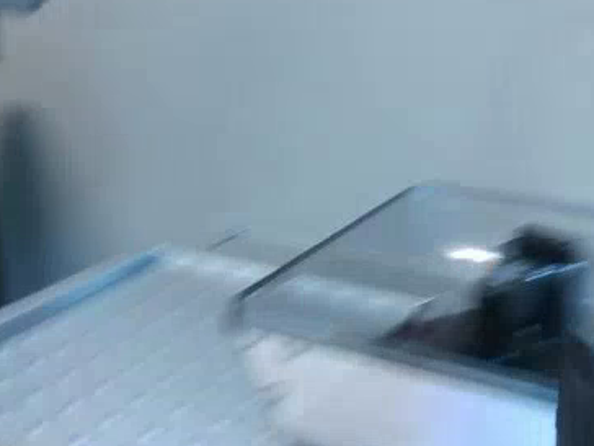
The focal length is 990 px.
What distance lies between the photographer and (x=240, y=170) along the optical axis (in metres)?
1.342

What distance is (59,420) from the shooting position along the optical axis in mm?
342

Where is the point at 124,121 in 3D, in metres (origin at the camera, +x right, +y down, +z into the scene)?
(-0.245, -0.145, 1.408)

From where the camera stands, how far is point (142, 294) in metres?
0.451

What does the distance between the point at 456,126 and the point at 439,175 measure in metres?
0.064

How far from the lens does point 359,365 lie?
0.274 meters

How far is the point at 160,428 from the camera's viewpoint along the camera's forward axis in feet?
1.107

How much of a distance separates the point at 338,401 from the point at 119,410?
9.9cm

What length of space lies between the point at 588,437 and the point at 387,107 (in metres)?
1.127

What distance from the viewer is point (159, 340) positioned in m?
0.404

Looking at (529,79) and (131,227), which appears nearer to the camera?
(529,79)

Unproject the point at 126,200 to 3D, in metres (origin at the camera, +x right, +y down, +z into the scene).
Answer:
(-0.250, -0.034, 1.450)

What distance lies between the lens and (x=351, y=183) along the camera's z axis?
126.9cm

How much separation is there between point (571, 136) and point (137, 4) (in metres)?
0.596

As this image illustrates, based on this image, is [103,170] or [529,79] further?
[103,170]

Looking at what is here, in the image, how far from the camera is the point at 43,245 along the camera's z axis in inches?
61.25

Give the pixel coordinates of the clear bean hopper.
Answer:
[470, 260]

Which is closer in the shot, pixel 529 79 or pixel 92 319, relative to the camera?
pixel 92 319
